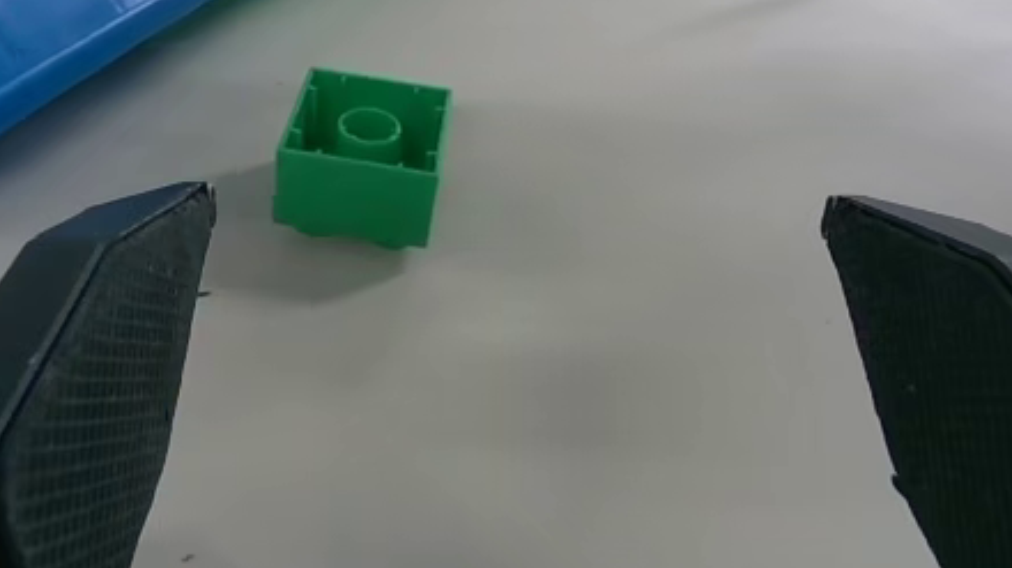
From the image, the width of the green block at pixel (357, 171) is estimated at 3.3 centimeters.
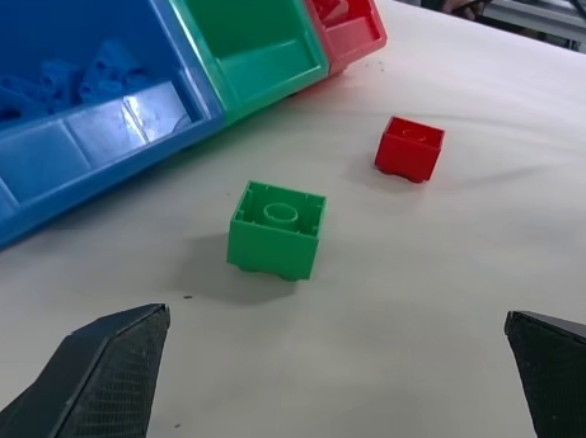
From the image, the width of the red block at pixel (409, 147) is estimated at 3.1 centimeters.
